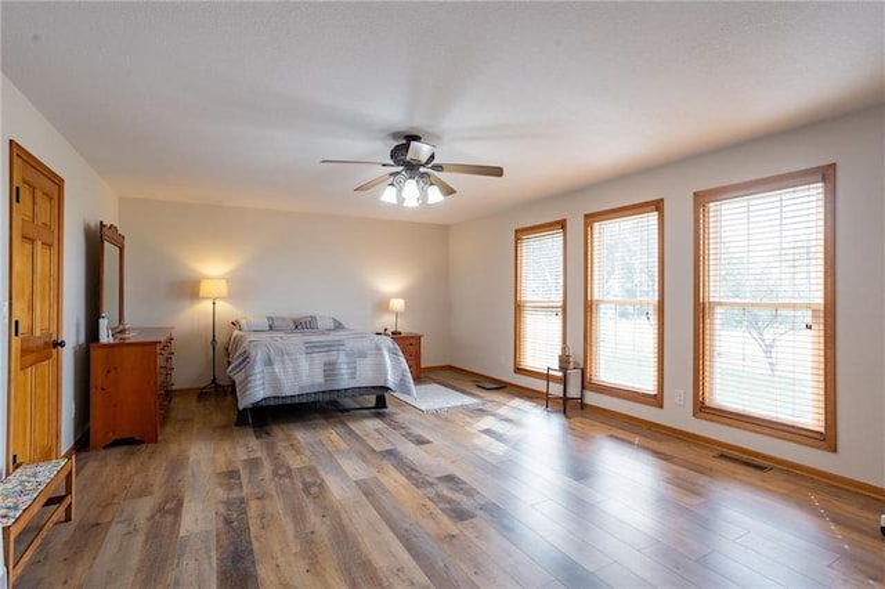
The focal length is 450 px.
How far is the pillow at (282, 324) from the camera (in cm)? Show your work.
Edge pixels: (267, 323), (294, 324)
True size ≈ 34.0 cm
Apparent size = √((294 − 267)² + (324 − 323)²) = 27 px
Distance from the camera = focal length × true size ÷ apparent size = 450 × 34.0 ÷ 27 = 566.7 cm
